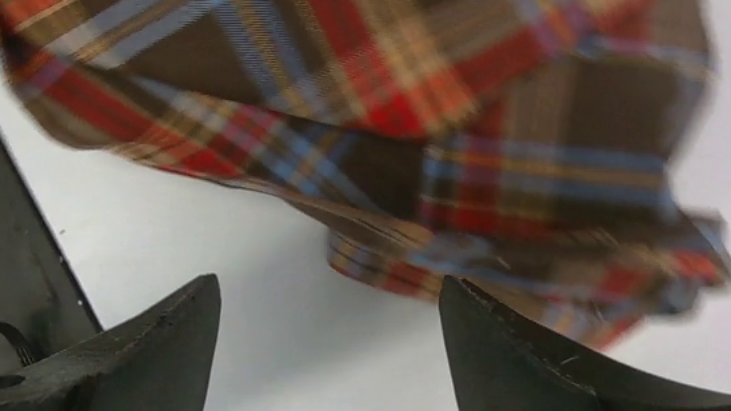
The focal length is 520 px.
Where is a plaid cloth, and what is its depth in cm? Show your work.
Location: (464, 83)
Edges: (40, 124), (688, 124)
Size in the image = 688 − 40 = 648 px
Physical size ≈ 26.1 cm
Distance from the camera = focal length × physical size ÷ size in the image = 520 × 26.1 ÷ 648 = 20.9 cm
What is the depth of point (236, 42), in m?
0.210
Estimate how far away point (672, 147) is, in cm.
20.6
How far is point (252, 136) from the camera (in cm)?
23.0
